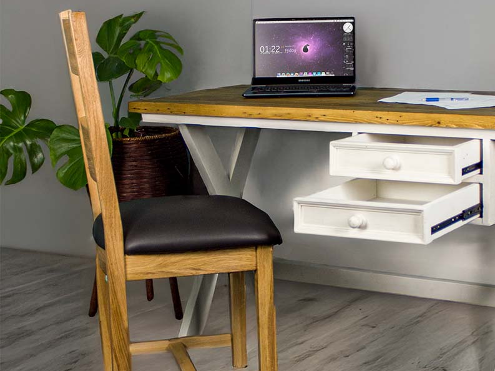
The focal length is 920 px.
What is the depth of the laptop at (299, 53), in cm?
272.1
